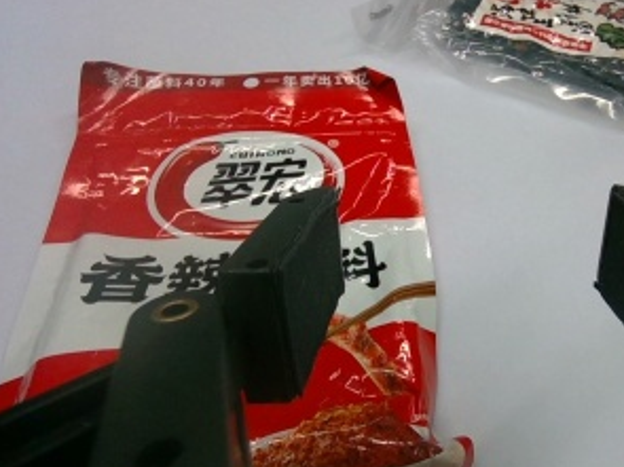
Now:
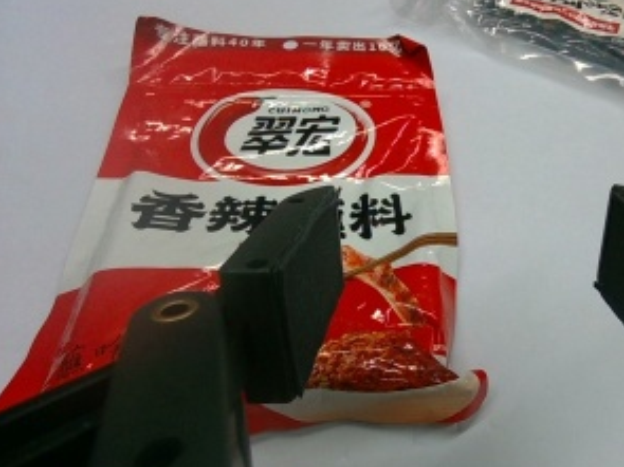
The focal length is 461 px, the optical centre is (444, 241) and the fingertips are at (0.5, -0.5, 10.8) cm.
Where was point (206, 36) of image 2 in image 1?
[161, 78]
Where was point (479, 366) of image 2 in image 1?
[464, 432]
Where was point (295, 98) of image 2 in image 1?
[258, 140]
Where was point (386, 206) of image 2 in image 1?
[358, 255]
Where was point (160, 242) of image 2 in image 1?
[113, 317]
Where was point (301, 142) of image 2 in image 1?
[266, 190]
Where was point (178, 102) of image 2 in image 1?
[132, 152]
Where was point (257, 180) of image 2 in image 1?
[219, 235]
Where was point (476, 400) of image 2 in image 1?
out of view
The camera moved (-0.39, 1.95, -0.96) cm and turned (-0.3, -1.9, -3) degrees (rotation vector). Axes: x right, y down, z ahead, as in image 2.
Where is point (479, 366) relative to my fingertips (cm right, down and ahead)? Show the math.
Same point in image 1: (464, 432)
Lens distortion: small
Without the rotation = (464, 432) rotated by (0.3, 1.9, 3) degrees = (469, 431)
Parallax in y = 431 − 366 = 65 px
Pixels from centre = 431 − 241 = 190 px
Depth = (focal length × move down − pixels from centre × move ahead) / parallax = (461 × 1.95 − 190 × (-0.96)) / 65 = (898.95 − (-182.4)) / 65 = 1081.35 / 65 = 16.6 cm
Right of the camera = (x − centre x) × depth / focal length = (479 − 444) × 16.6 / 461 = 1.3 cm
Down from the camera = (y − centre y) × depth / focal length = (366 − 241) × 16.6 / 461 = 4.5 cm
Offset = (right, down, depth) − fingertips = (1.3, 4.5, 16.6) − (0.5, -0.5, 10.8) = (0.8, 5.0, 5.8) cm
Between the fingers? no
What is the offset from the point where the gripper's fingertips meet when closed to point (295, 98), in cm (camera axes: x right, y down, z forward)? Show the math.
Same point in image 1: (258, 140)
Lens distortion: small
Without the rotation = (258, 140) rotated by (0.3, 1.9, 3) degrees = (281, 130)
Parallax in y = 130 − 98 = 32 px
Pixels from centre = 130 − 241 = -111 px
Depth = (focal length × move down − pixels from centre × move ahead) / parallax = (461 × 1.95 − (-111) × (-0.96)) / 32 = (898.95 − 106.56) / 32 = 792.39 / 32 = 24.8 cm
Right of the camera = (x − centre x) × depth / focal length = (295 − 444) × 24.8 / 461 = -8.0 cm
Down from the camera = (y − centre y) × depth / focal length = (98 − 241) × 24.8 / 461 = -7.7 cm
Offset = (right, down, depth) − fingertips = (-8.0, -7.7, 24.8) − (0.5, -0.5, 10.8) = (-8.5, -7.2, 14.0) cm
Between the fingers? no
